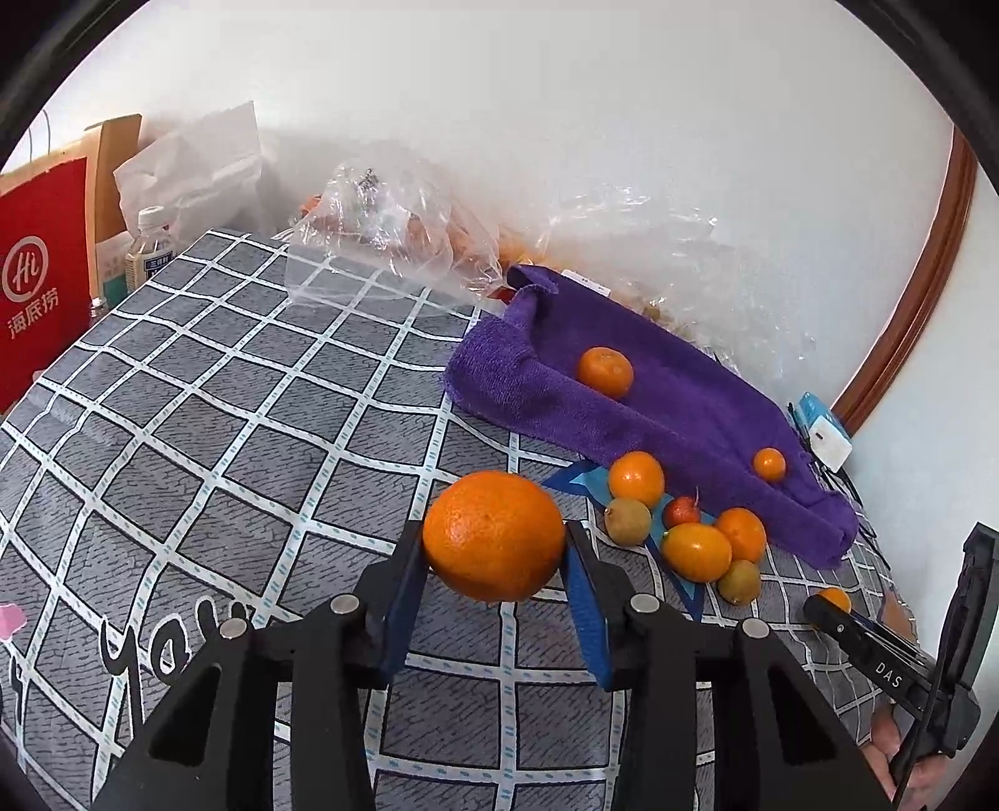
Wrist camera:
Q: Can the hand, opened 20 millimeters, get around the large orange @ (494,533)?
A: no
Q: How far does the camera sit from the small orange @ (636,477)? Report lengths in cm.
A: 19.1 centimeters
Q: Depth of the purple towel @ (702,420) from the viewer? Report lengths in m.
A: 0.319 meters
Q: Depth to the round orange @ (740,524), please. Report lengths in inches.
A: 7.4 inches
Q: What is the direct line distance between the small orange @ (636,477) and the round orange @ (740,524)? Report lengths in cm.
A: 7.8 centimeters
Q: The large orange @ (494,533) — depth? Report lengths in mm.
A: 99 millimeters
